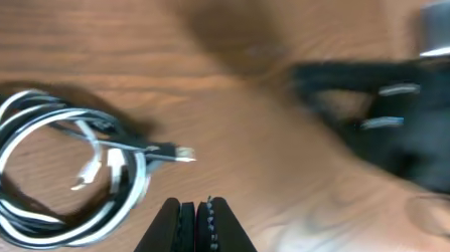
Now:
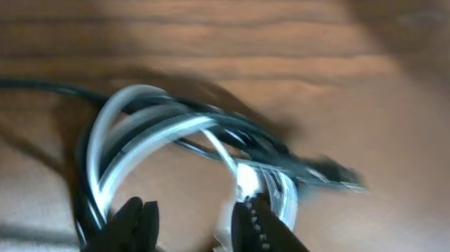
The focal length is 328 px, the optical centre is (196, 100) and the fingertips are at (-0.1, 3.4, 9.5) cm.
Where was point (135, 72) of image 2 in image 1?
[30, 82]
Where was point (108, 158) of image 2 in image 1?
[5, 137]
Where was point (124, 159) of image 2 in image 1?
[17, 138]
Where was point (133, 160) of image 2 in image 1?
[23, 138]
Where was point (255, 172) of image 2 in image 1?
[117, 151]
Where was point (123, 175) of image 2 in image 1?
[15, 148]
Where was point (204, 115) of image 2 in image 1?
[78, 111]
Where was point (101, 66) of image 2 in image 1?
[3, 77]
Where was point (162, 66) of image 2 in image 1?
[50, 79]
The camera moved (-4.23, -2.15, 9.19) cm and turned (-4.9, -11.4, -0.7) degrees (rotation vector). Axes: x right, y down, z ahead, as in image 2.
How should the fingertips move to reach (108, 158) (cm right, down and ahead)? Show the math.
Same point in image 1: (5, 137)
Lens distortion: small
Without the rotation = (5, 137) rotated by (4.9, 11.4, 0.7) degrees = (85, 105)
Disparity in y = 105 - 158 = -53 px
Pixels from centre = 105 - 100 = 5 px
Depth = (focal length * move down - pixels from centre * move ahead) / disparity = (328 * (-2.15) - 5 * 9.19) / (-53) = (-705.2 - 45.95) / (-53) = -751.15 / (-53) = 14.2 cm
Right of the camera = (x - centre x) * depth / focal length = (108 - 196) * 14.2 / 328 = -3.8 cm
Down from the camera = (y - centre y) * depth / focal length = (158 - 100) * 14.2 / 328 = 2.5 cm
Offset = (right, down, depth) - fingertips = (-3.8, 2.5, 14.2) - (-0.1, 3.4, 9.5) = (-3.7, -0.9, 4.7) cm
Would closing now pinch that exact spot? no
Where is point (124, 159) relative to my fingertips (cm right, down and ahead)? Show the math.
Same point in image 1: (17, 138)
Lens distortion: small
Without the rotation = (17, 138) rotated by (4.9, 11.4, 0.7) degrees = (95, 106)
Disparity in y = 106 - 159 = -53 px
Pixels from centre = 106 - 100 = 6 px
Depth = (focal length * move down - pixels from centre * move ahead) / disparity = (328 * (-2.15) - 6 * 9.19) / (-53) = (-705.2 - 55.14) / (-53) = -760.34 / (-53) = 14.3 cm
Right of the camera = (x - centre x) * depth / focal length = (124 - 196) * 14.3 / 328 = -3.1 cm
Down from the camera = (y - centre y) * depth / focal length = (159 - 100) * 14.3 / 328 = 2.6 cm
Offset = (right, down, depth) - fingertips = (-3.1, 2.6, 14.3) - (-0.1, 3.4, 9.5) = (-3.0, -0.8, 4.8) cm
Would closing now pinch that exact spot? no
